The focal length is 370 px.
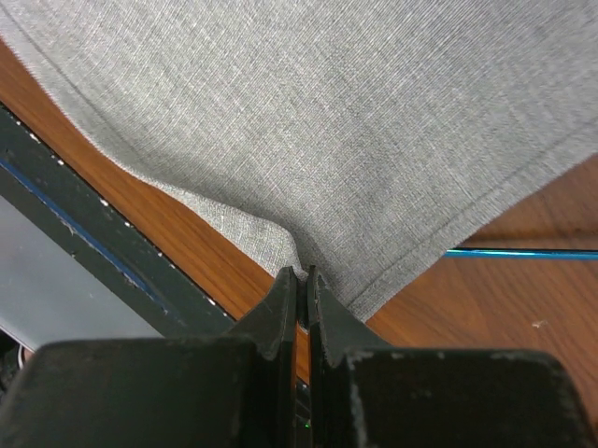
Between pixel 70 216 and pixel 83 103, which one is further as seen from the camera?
pixel 70 216

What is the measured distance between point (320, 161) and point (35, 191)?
0.281 meters

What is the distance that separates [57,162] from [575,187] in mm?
323

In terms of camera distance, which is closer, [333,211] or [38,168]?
[333,211]

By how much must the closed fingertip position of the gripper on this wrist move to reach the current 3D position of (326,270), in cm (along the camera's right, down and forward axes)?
(1.1, 0.1, 2.7)

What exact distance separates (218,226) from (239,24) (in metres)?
0.087

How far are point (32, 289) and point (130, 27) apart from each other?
43.3 centimetres

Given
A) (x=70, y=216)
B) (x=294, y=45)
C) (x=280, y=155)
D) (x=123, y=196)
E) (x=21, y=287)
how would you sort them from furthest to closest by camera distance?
(x=21, y=287)
(x=70, y=216)
(x=123, y=196)
(x=280, y=155)
(x=294, y=45)

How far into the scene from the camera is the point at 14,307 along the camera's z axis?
53.7 cm

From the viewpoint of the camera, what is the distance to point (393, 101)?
0.143 metres

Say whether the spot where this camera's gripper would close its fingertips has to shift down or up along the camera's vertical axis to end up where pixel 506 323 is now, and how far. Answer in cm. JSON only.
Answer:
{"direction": "down", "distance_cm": 3.3}

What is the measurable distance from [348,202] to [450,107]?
0.055 meters

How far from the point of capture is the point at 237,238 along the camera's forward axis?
0.173 meters

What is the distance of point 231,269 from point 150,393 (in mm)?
244

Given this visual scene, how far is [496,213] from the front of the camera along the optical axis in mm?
147

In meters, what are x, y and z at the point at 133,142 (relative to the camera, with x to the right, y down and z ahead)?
(-0.086, -0.043, 0.181)

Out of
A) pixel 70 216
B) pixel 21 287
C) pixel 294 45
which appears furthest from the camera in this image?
pixel 21 287

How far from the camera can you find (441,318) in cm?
21.5

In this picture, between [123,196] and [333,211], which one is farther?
[123,196]

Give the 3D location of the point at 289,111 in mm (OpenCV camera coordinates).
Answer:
(-7, -51, 157)

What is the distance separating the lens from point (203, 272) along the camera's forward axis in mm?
289

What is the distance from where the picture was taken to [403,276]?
170 millimetres

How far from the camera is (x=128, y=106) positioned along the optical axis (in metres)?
0.175

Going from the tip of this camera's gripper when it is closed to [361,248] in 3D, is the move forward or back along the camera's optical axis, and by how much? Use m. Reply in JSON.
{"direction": "forward", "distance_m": 0.020}

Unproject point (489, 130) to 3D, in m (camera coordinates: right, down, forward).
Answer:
(0.068, -0.037, 0.136)

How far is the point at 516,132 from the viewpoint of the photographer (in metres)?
0.133

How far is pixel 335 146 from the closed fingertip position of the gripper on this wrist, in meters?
0.056
